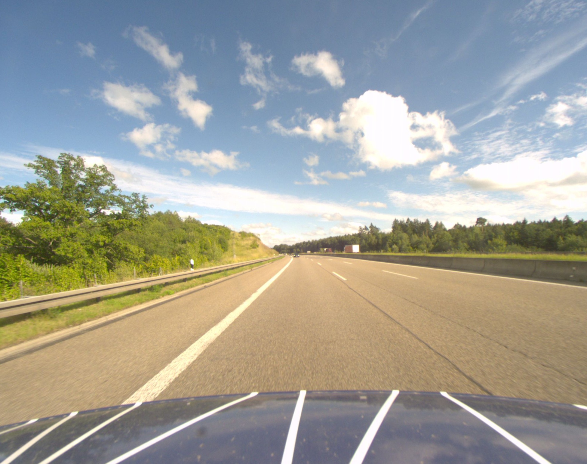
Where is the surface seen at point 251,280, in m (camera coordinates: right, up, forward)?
(-2.49, -2.96, 16.38)

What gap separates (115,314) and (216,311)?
2676mm

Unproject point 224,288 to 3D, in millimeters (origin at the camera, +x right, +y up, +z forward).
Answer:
(-3310, -2750, 13242)

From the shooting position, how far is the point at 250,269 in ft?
86.8

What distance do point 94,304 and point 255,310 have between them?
460 cm

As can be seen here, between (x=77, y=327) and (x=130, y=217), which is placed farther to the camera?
(x=130, y=217)

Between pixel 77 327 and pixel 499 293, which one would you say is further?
pixel 499 293

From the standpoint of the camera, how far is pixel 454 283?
1164cm

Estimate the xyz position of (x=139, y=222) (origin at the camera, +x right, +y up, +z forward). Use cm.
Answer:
(-2116, 114, 3883)

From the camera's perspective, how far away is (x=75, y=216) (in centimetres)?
3490

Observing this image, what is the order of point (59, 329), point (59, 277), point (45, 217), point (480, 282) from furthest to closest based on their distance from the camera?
point (45, 217), point (59, 277), point (480, 282), point (59, 329)

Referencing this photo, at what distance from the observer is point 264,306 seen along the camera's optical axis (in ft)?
27.6

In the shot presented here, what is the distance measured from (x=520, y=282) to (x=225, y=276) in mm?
15959

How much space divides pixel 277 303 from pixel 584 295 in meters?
9.59

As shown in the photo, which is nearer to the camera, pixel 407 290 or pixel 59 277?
pixel 407 290

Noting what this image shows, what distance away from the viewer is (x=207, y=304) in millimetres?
9200

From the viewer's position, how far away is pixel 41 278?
15.4m

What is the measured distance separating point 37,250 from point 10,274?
81.8 ft

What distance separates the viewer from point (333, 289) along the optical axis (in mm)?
11693

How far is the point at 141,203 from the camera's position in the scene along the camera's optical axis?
1704 inches

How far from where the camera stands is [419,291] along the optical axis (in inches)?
399

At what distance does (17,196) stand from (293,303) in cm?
3506

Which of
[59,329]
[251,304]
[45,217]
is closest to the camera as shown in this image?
[59,329]
